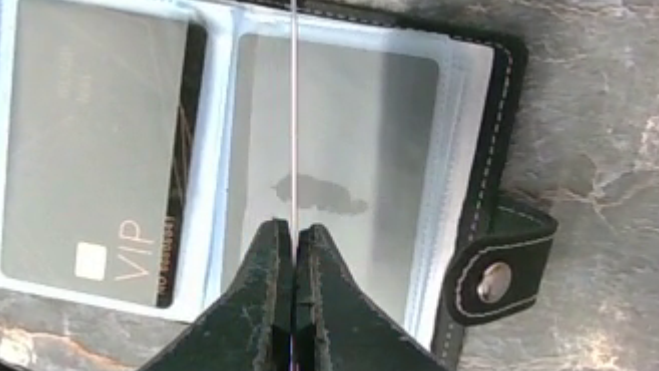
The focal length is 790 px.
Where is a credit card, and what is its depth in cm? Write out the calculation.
Position in the image: (105, 79)
Opposite edges: (77, 291), (114, 10)
Size in pixels = √((114 - 77)² + (291 - 10)²) = 283 px
Actual size ≈ 8.5 cm
Distance from the camera = focal length × actual size / size in pixels = 790 × 8.5 / 283 = 23.7 cm
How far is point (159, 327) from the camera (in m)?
0.25
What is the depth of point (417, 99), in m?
0.20
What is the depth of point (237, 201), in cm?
22.4
